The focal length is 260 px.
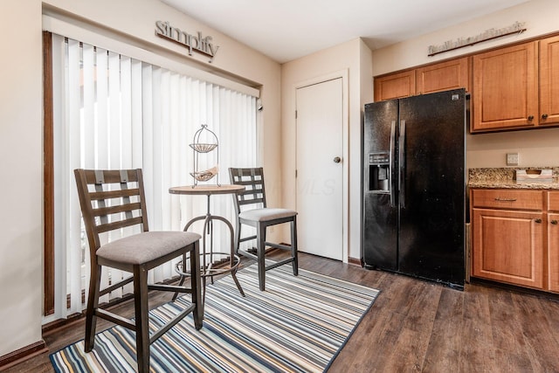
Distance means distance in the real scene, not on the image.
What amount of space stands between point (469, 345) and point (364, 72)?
2.64 m

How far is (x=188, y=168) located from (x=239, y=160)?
0.72 m

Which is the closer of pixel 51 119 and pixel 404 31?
pixel 51 119

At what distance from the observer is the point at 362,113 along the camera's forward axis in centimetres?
294

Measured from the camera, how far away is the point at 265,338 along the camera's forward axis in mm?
1626

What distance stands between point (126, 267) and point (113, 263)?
93mm

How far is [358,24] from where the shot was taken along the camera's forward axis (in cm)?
262

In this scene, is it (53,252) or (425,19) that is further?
(425,19)

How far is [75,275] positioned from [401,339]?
7.14ft

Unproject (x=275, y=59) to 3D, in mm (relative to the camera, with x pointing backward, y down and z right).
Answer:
(-3455, -1652, -51)

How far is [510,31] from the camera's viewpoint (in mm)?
2340

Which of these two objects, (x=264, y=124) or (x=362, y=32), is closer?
(x=362, y=32)

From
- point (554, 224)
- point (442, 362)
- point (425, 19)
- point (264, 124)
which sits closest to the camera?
point (442, 362)

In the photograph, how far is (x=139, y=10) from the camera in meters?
2.09

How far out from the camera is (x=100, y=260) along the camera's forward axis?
140 cm

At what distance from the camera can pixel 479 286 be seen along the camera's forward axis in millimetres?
2383

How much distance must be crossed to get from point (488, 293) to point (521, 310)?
11.1 inches

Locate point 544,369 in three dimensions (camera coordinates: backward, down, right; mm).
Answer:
(-1351, 935, 1352)

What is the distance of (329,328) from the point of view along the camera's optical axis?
68.2 inches

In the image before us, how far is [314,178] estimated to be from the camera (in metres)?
3.29

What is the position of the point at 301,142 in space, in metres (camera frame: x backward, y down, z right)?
(-3.40, -0.56, 0.29)

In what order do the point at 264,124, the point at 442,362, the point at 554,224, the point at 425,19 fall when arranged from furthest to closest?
the point at 264,124, the point at 425,19, the point at 554,224, the point at 442,362

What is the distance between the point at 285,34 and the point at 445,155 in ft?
6.54
